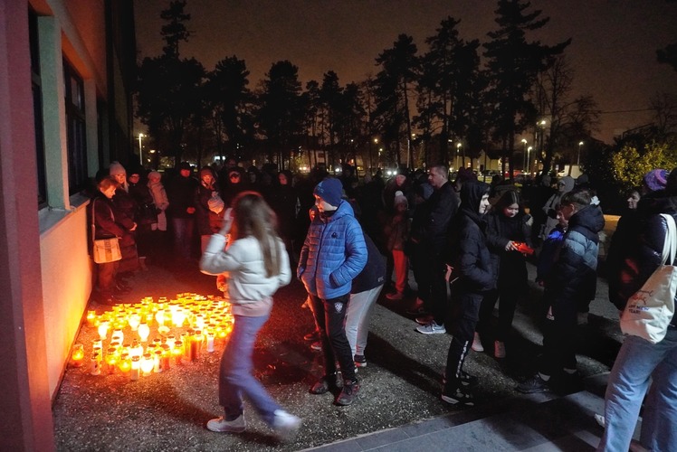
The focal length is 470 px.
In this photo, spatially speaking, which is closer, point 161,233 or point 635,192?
point 635,192

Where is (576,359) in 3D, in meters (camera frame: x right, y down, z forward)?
(2.59, 1.45, 5.15)

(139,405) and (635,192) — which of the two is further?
(635,192)

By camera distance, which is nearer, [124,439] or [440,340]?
[124,439]

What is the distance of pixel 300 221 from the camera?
8242mm

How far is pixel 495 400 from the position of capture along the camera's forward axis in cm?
439

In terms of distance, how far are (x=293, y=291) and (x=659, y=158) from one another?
18.8 m

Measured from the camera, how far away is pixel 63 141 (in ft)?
17.1

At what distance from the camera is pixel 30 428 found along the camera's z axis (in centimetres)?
241

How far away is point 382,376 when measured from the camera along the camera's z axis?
4.81 meters

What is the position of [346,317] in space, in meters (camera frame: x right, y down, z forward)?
(0.08, 0.90, 4.65)

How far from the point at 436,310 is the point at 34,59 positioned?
5.40 meters

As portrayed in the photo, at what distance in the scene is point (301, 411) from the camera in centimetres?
407

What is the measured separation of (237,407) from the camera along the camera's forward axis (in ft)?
11.9

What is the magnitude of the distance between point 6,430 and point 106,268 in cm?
490

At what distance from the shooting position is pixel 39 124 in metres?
4.94

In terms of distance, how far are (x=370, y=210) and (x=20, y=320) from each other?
768 cm

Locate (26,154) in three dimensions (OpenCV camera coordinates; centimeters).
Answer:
(-159, -37, 242)

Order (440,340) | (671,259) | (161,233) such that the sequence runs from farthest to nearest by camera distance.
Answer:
1. (161,233)
2. (440,340)
3. (671,259)

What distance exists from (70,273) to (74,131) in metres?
3.08

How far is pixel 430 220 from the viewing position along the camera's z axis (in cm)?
622

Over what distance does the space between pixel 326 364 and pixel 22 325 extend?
104 inches

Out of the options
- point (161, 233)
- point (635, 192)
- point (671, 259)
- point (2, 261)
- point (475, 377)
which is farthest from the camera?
point (161, 233)
